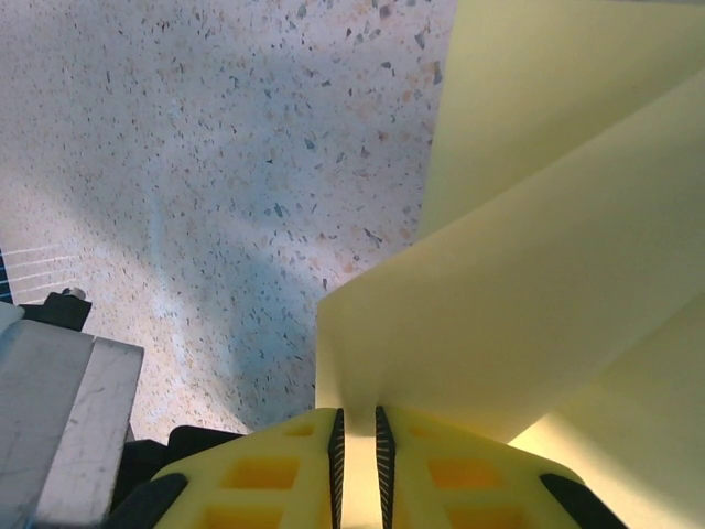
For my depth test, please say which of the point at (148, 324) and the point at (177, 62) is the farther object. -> The point at (148, 324)
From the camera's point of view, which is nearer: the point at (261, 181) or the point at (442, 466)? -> The point at (442, 466)
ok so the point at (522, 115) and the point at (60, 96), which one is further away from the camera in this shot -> The point at (60, 96)
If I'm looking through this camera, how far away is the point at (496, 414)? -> 9.1 cm
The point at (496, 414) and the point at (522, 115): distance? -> 6.0 cm
